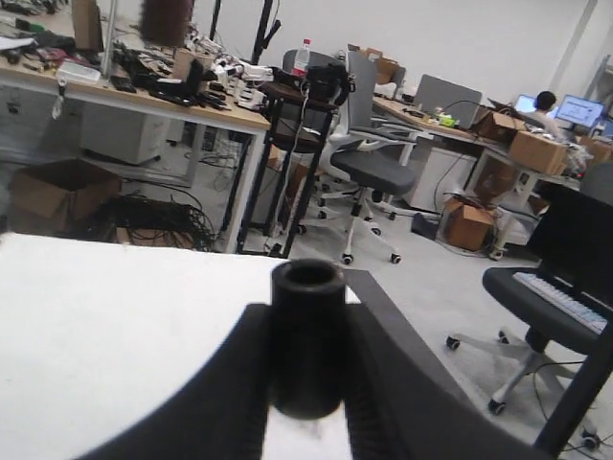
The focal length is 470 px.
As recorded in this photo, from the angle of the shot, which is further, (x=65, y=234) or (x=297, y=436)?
(x=65, y=234)

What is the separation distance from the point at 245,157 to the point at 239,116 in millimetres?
368

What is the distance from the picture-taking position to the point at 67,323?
1.698 ft

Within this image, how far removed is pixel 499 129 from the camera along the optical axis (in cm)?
329.3

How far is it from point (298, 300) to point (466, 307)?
2.667 metres

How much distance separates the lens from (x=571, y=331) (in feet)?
5.536

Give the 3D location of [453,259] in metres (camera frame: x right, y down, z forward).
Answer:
(0.997, 0.340, 3.189)

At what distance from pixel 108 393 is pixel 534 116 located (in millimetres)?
3712

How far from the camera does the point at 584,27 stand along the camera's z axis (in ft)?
14.447

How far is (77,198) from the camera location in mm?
1921

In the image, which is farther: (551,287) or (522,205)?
(522,205)

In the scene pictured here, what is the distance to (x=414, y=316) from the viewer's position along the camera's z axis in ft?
7.500

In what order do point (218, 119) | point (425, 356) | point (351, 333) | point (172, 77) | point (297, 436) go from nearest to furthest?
point (351, 333), point (297, 436), point (425, 356), point (218, 119), point (172, 77)

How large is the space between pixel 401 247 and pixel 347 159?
794mm

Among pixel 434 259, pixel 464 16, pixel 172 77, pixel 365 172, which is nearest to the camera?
pixel 172 77

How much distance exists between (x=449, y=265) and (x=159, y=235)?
190.8 centimetres

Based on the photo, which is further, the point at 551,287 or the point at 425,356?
the point at 551,287

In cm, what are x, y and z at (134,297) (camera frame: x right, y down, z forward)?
(-21.7, 11.2, 59.4)

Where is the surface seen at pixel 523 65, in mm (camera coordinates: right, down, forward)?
(2060, -1363, 4490)

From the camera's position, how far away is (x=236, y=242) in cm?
214.8

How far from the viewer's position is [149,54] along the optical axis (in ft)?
8.011

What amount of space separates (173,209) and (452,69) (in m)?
3.282

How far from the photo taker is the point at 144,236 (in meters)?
1.905
